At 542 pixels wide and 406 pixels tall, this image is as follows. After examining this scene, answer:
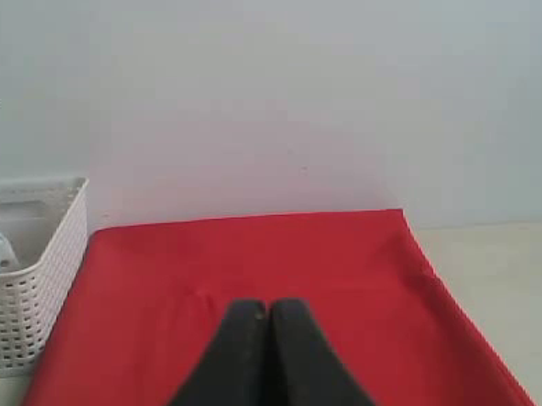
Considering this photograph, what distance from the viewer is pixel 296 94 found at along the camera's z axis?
0.671 meters

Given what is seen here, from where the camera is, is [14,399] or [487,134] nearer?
[14,399]

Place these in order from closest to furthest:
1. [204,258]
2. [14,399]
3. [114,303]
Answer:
[14,399] < [114,303] < [204,258]

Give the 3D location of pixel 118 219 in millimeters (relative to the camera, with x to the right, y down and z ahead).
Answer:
(-160, 17, 715)

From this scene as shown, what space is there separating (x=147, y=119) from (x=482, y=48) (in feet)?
1.108

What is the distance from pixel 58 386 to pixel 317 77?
1.201 feet

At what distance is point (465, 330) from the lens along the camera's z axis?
0.515 m

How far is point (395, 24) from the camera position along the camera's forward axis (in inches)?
25.49

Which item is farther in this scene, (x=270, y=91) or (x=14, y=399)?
(x=270, y=91)

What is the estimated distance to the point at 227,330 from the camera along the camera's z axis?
10.4 centimetres

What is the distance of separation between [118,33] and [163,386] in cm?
33.2

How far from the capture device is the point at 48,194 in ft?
2.260

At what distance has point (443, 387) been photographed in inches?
18.51

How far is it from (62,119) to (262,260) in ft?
0.794

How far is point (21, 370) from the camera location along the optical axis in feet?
1.731

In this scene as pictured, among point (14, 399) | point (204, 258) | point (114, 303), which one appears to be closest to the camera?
point (14, 399)

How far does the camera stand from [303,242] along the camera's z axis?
675mm

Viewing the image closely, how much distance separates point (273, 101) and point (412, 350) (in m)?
0.282

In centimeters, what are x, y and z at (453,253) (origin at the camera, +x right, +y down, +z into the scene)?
(18.1, 5.0, 68.3)

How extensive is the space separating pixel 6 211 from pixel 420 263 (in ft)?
1.356

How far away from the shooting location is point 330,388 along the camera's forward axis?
88 millimetres

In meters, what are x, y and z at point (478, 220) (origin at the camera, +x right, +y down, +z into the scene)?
(0.224, 0.019, 0.743)
